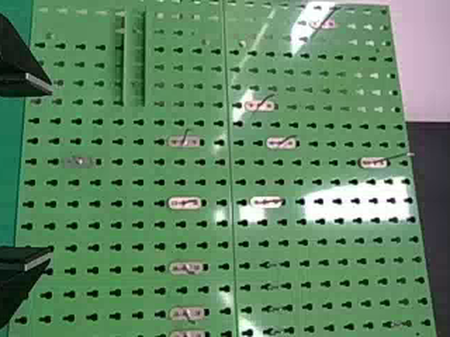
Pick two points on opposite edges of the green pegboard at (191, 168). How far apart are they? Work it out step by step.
True span ≈ 109.5 cm
Endpoints: (23, 168), (409, 168)
Apparent span = 409 - 23 = 386 px
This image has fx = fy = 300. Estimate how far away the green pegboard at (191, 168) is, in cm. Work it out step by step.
Depth = focal length * true span / apparent span = 300 * 109.5 / 386 = 85.1 cm
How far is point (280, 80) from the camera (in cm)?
90.0
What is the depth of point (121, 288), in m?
0.761
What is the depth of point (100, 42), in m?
0.861
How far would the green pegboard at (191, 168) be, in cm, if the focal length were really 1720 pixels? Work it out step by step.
Depth = focal length * true span / apparent span = 1720 * 109.5 / 386 = 487.9 cm
